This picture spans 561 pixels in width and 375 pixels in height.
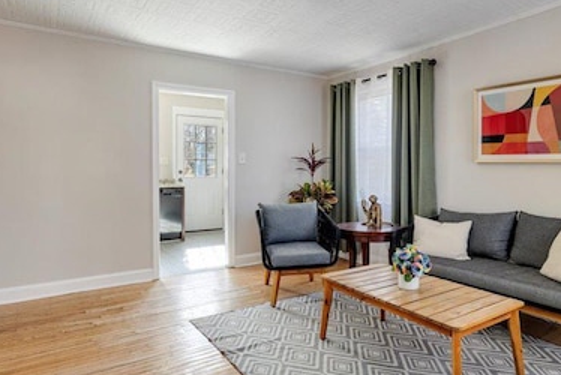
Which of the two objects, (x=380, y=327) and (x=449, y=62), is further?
(x=449, y=62)

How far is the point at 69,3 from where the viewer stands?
3347mm

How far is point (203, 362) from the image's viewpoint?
8.68 feet

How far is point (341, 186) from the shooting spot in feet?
17.2

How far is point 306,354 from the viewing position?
2650 mm

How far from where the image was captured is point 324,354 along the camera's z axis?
8.63 ft

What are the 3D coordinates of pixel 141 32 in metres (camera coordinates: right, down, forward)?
(-1.31, -1.51, 3.96)

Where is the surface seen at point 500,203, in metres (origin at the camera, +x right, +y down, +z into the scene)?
(2.01, 0.14, 3.38)

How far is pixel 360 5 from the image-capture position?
310 cm

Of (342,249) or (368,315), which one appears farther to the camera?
(342,249)

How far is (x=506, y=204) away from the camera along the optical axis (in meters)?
3.33

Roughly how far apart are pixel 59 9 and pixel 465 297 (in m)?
3.85

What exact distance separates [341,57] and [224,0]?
1.91 m

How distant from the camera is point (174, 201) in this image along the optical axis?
6779 millimetres

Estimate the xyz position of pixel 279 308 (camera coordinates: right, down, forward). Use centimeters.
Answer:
(2, 106, 353)

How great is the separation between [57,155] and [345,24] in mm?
3051

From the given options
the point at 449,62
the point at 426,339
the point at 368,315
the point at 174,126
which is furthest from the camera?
the point at 174,126

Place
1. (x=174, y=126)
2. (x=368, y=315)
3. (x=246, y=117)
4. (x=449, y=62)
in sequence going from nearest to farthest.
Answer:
(x=368, y=315) → (x=449, y=62) → (x=246, y=117) → (x=174, y=126)

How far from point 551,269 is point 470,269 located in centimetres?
54

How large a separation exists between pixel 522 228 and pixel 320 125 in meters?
3.19

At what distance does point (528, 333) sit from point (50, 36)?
4.95 m

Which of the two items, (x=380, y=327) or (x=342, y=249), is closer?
(x=380, y=327)

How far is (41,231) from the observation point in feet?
13.4
